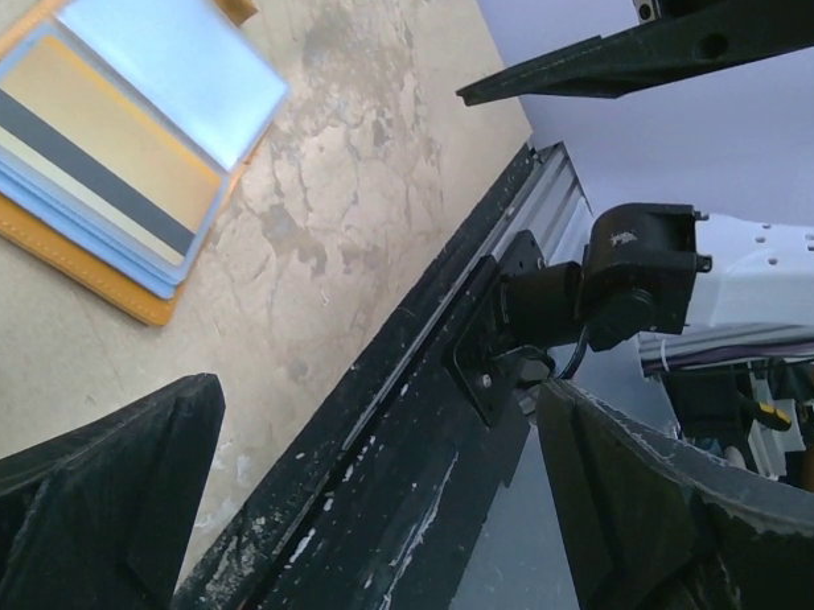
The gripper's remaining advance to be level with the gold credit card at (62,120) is 4.3 in.
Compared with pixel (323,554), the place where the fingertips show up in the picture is higher.
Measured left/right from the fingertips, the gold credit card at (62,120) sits 4.8 in to the left.
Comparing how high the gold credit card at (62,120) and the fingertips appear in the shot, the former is higher.
